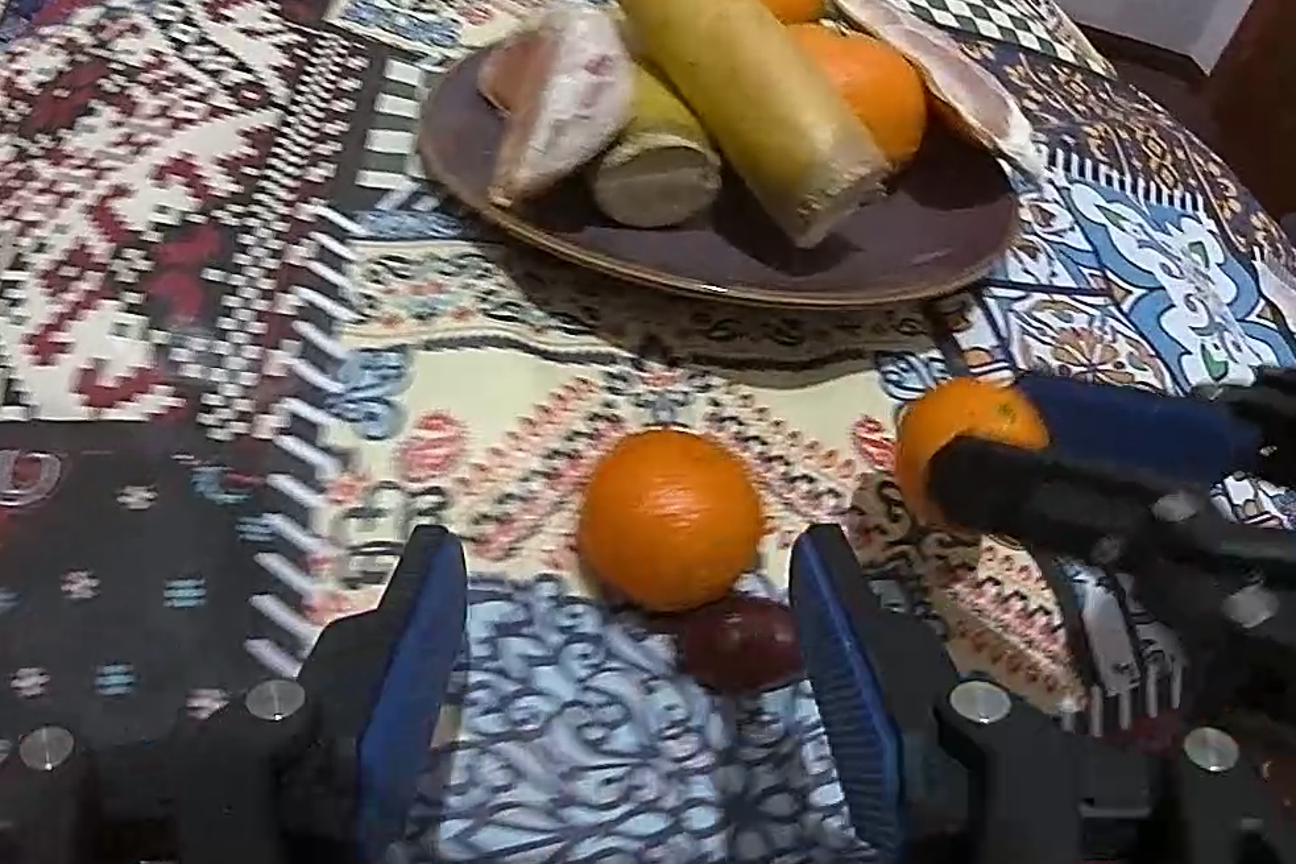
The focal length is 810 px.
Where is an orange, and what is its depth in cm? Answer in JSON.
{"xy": [670, 516], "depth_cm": 14.5}
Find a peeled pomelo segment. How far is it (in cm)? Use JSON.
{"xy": [977, 106], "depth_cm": 22.9}
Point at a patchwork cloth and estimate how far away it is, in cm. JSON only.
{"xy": [114, 350], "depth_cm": 16.2}
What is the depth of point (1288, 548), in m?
0.09
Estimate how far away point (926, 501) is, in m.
0.15
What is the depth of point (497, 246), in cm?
21.3
